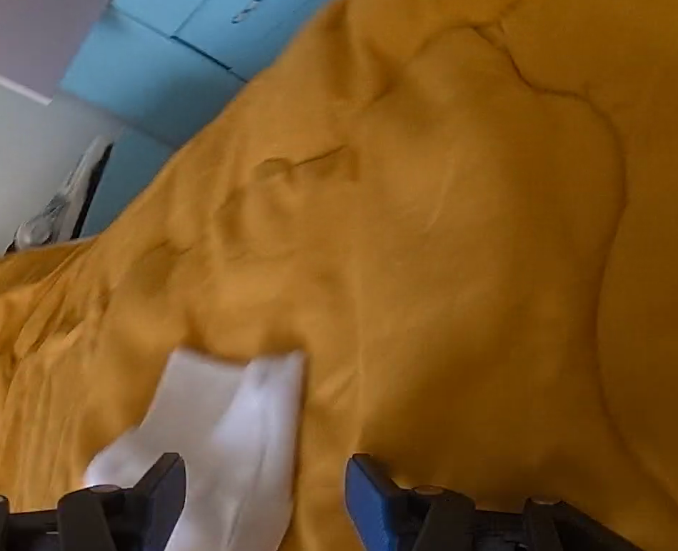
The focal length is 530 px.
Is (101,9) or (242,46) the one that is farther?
(242,46)

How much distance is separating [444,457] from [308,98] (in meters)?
0.191

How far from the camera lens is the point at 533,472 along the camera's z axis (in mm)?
121

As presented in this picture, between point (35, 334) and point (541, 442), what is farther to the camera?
point (35, 334)

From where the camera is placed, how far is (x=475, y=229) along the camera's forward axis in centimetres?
16.2

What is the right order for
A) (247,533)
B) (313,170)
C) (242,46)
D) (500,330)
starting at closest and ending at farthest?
(500,330), (247,533), (313,170), (242,46)

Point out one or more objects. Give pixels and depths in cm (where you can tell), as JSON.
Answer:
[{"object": "white sleeve", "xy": [237, 455]}, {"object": "quilt", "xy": [473, 256], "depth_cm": 15.9}]

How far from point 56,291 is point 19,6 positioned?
78.2 centimetres

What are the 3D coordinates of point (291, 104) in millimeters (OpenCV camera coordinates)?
(-23, -91, 272)

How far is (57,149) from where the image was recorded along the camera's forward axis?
1330 mm

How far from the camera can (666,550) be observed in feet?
0.293

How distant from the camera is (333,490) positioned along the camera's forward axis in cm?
16.0

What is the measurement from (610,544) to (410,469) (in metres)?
0.076

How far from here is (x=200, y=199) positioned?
12.51 inches

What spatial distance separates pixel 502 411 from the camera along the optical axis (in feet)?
0.441

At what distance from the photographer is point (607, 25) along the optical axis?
163 mm

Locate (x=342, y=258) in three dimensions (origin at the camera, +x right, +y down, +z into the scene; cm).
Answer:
(0.1, -0.7, 20.8)

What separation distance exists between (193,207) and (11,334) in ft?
1.594
